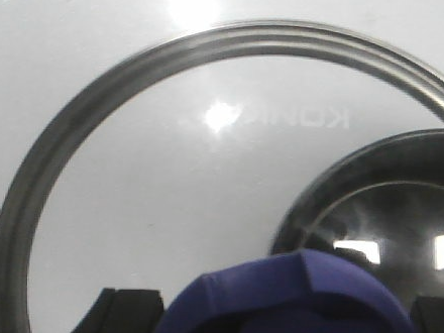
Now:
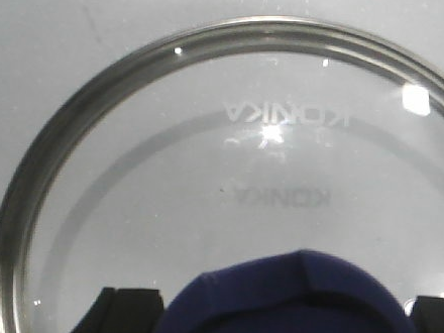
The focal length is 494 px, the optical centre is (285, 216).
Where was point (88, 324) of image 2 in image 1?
on the gripper
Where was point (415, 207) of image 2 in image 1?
out of view
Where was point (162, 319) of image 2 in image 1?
on the gripper
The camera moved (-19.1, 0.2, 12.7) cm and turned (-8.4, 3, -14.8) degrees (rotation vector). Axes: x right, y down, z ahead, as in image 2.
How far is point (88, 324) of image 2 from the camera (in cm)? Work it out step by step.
In image 1: it moves with the camera, so can't triangulate
Depth by eye ≈ 9.3 cm
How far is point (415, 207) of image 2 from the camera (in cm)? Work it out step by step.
In image 1: out of view, so can't triangulate
Depth by eye ≈ 17.6 cm
